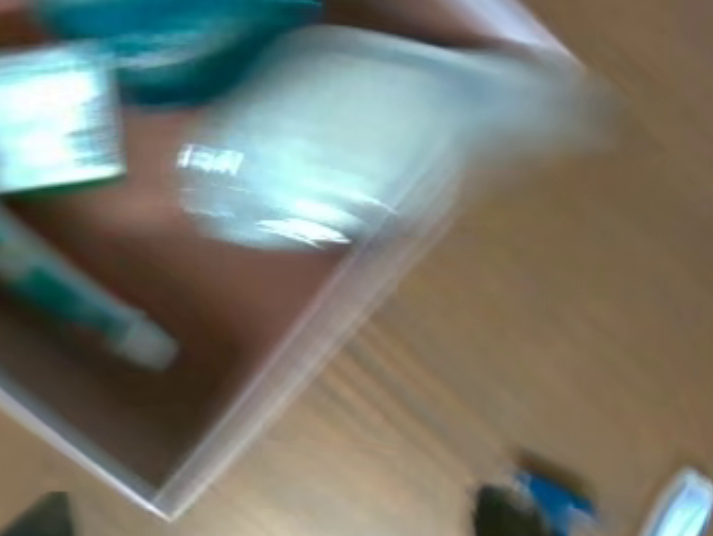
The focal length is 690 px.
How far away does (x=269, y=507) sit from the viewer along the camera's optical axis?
0.309m

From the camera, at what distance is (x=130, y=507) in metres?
0.297

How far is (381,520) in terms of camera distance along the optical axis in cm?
31.8

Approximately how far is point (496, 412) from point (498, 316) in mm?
44

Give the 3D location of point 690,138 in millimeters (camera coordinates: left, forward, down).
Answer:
(-148, 332, -58)

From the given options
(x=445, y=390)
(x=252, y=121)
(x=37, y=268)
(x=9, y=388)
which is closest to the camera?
(x=252, y=121)

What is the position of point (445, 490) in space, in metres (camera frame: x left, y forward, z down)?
(-0.040, 0.322, 0.102)

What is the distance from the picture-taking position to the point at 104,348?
27.8 cm

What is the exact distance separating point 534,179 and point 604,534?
0.169 metres

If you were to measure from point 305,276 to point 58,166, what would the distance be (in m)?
0.114

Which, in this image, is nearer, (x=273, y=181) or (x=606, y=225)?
(x=273, y=181)

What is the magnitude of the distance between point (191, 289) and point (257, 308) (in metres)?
0.030

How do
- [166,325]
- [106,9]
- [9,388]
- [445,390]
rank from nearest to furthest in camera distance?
1. [106,9]
2. [9,388]
3. [166,325]
4. [445,390]

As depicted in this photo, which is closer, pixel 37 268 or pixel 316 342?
pixel 316 342

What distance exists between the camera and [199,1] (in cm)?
17.7

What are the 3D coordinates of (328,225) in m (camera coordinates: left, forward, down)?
(0.008, 0.187, -0.011)

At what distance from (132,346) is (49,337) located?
3.4 cm

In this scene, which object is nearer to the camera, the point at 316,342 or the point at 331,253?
the point at 316,342

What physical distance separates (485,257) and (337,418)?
0.321 feet

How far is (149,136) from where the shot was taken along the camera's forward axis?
0.288 metres

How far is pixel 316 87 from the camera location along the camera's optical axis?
7.07 inches

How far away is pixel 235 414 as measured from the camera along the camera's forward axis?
217mm

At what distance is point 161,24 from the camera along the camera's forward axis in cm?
17.8
